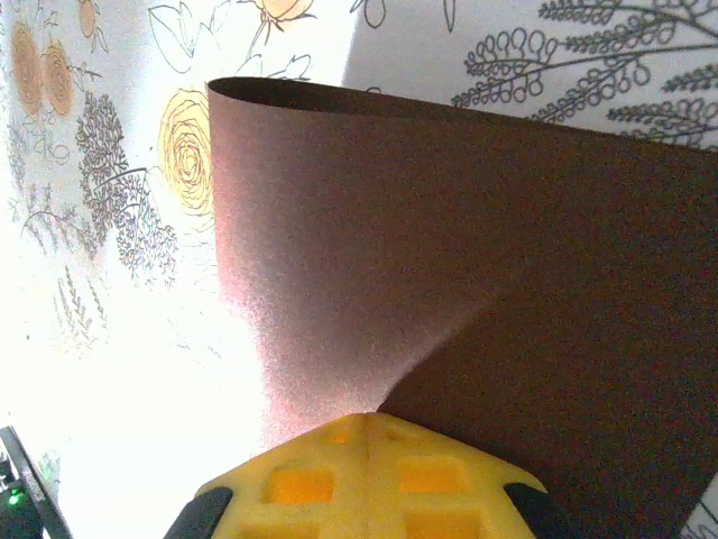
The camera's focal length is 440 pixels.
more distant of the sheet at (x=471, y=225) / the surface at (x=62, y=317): surface at (x=62, y=317)
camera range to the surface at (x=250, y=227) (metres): 0.10
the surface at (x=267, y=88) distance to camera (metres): 0.09
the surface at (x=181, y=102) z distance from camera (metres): 0.12
